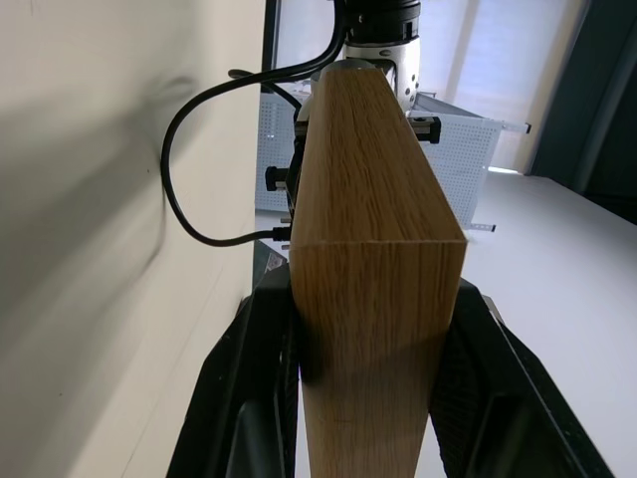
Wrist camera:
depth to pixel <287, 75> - 26cm
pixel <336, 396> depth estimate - 8cm
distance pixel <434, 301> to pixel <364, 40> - 26cm
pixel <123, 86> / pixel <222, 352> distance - 21cm
